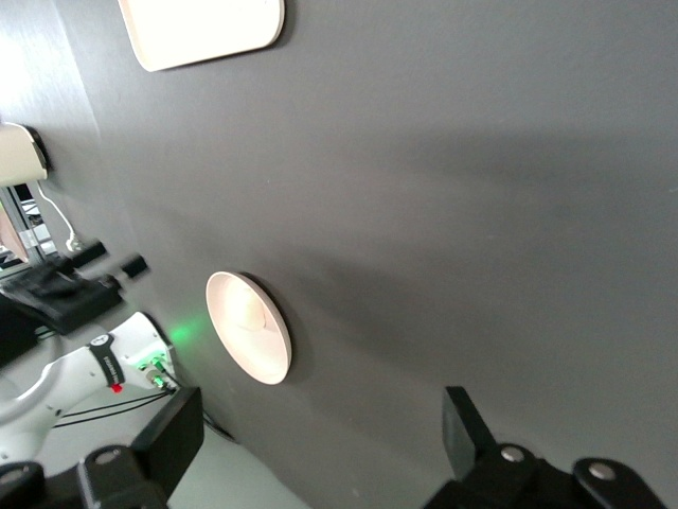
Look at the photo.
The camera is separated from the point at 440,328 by 41.4 cm.
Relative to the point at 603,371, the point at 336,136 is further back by 8.1 cm.
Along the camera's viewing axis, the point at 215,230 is 63.3 cm out.
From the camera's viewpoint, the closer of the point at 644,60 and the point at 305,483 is the point at 644,60.
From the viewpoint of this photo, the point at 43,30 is 74.9 cm away.
